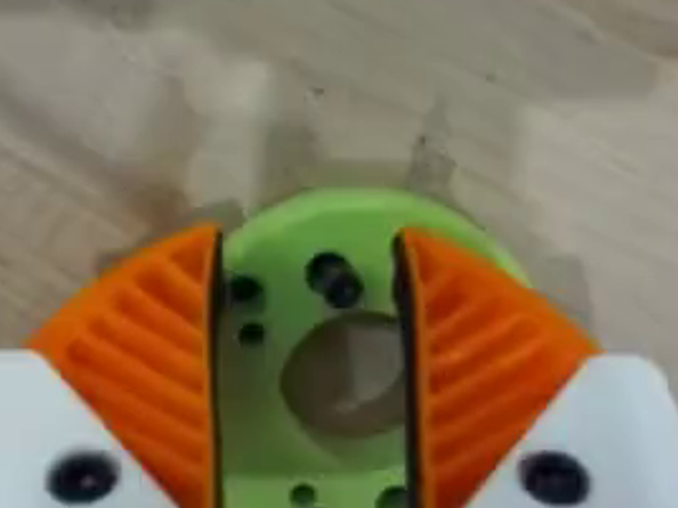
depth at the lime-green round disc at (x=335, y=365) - 23 cm
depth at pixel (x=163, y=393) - 17 cm
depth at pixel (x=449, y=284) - 19 cm
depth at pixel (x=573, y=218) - 23 cm
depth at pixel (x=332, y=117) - 22 cm
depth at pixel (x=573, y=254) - 23 cm
